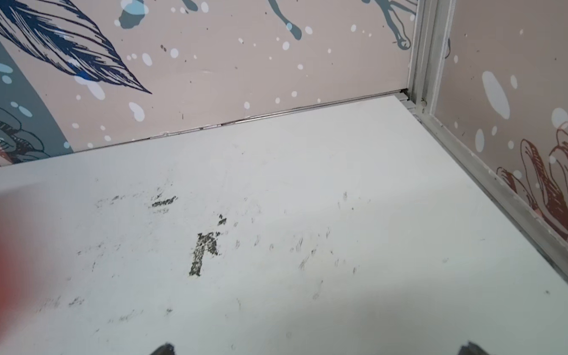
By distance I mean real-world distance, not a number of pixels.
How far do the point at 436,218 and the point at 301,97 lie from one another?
0.984 ft

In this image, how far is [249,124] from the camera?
0.44m

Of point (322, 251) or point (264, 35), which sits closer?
point (322, 251)

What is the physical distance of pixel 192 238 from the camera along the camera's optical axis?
0.942 feet

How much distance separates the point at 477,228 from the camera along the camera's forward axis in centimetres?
23.8

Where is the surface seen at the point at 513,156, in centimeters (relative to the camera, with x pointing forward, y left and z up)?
(31.2, -27.5, 2.4)

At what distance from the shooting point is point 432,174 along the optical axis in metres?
0.30

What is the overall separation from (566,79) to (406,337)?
0.26 metres

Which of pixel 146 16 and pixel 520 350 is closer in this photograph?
pixel 520 350

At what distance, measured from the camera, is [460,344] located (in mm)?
174

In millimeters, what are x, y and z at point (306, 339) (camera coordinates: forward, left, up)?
(197, -16, -109)

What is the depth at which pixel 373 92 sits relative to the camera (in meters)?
0.49

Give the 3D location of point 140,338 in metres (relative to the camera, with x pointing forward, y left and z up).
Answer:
(0.221, 0.105, -0.113)

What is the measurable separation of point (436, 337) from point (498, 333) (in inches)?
1.67

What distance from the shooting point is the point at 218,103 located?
0.47 m

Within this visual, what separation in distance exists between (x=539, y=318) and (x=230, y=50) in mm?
452

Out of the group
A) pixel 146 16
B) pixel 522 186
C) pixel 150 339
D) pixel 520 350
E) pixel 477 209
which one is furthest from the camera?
pixel 146 16

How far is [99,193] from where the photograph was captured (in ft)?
1.20

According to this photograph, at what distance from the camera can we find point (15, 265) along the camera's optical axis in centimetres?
29.8

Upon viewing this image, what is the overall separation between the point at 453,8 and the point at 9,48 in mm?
585

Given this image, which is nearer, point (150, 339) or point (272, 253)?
point (150, 339)

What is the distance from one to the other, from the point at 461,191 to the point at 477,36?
0.665 ft

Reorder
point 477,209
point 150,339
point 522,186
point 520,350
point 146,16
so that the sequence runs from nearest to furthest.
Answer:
point 520,350 < point 150,339 < point 477,209 < point 522,186 < point 146,16
